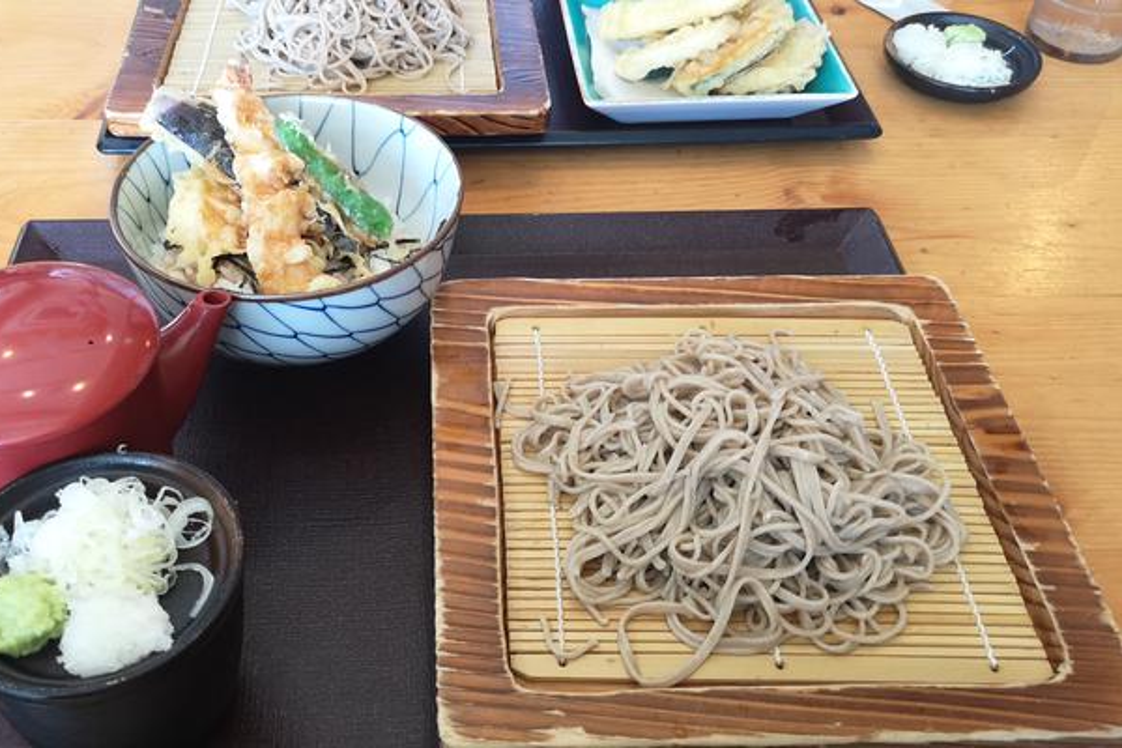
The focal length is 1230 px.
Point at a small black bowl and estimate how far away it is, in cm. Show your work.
Pixel: (993, 40)
Edge pixels: (887, 51), (1040, 66)
Span in pixels = √((1040 - 887)² + (66 - 51)²) = 154 px
Actual span ≈ 8.7 cm
Depth = focal length · actual span / span in pixels = 1230 · 8.7 / 154 = 69.5 cm
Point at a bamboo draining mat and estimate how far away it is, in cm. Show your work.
Pixel: (801, 661)
Edge pixels: (503, 425), (1031, 621)
Span in pixels = √((1031 - 503)² + (621 - 425)²) = 563 px
Actual span ≈ 19.4 cm
Depth = focal length · actual span / span in pixels = 1230 · 19.4 / 563 = 42.4 cm
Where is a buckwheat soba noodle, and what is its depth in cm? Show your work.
Pixel: (737, 503)
Edge pixels: (513, 444), (954, 556)
Span in pixels = √((954 - 513)² + (556 - 444)²) = 455 px
Actual span ≈ 16.0 cm
Depth = focal length · actual span / span in pixels = 1230 · 16.0 / 455 = 43.3 cm
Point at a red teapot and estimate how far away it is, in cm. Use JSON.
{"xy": [27, 386], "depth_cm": 38.6}
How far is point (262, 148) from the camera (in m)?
0.49
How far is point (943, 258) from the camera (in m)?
0.59
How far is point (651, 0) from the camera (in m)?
0.66
